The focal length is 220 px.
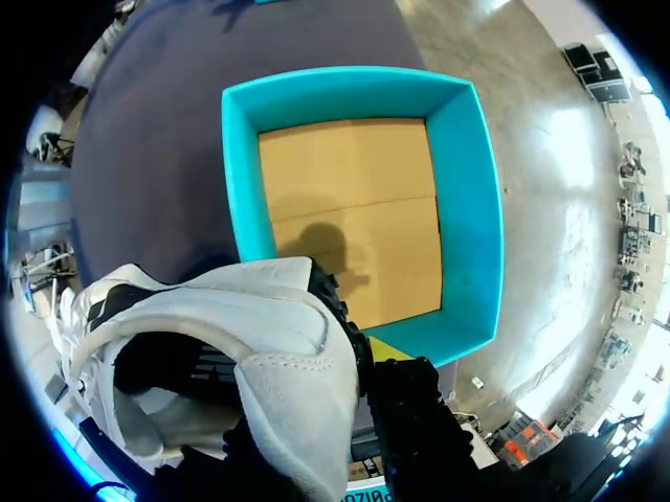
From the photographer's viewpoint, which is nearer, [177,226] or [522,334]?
[177,226]

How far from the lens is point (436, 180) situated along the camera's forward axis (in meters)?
0.337

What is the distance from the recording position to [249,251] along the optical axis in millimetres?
199

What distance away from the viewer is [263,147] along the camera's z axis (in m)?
0.288

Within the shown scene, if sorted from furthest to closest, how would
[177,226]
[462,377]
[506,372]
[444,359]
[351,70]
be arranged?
[506,372], [462,377], [177,226], [444,359], [351,70]

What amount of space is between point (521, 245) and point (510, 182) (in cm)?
51.8

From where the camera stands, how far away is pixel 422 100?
247 millimetres

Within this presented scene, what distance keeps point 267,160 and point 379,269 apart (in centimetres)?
24.7

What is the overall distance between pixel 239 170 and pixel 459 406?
2468mm

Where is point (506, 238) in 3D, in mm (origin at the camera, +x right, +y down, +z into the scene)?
(1170, -136, 1347)

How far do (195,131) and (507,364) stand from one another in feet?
8.899

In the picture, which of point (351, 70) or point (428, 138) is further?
point (428, 138)

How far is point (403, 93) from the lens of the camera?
8.88 inches

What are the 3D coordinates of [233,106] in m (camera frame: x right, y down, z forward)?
(-0.124, -0.162, 0.171)

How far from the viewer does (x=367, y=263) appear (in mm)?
351

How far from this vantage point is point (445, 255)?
358mm

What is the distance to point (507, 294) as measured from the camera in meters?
1.448

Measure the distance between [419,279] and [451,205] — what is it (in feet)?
0.456

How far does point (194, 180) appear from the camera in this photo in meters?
0.282

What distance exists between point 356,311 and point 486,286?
212 millimetres

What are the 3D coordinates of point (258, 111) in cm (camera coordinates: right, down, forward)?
(-11.4, -18.1, 21.3)

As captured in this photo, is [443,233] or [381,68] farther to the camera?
[443,233]

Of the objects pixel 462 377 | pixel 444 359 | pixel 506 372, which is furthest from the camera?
pixel 506 372
